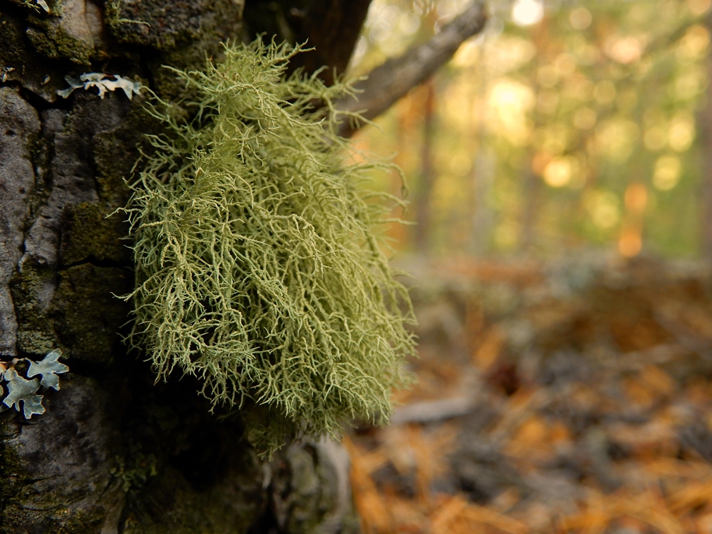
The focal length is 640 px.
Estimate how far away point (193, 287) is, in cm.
11.7
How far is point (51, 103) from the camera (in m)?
0.115
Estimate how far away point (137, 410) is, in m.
0.123
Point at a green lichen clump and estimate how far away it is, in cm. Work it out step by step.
Location: (265, 254)
Endpoints: (225, 46), (314, 436)
Size in the image = √((314 - 225)² + (436 - 46)²) = 400 px
True size ≈ 7.5 cm
Distance from the camera = focal length × true size / size in the image = 640 × 7.5 / 400 = 12.0 cm
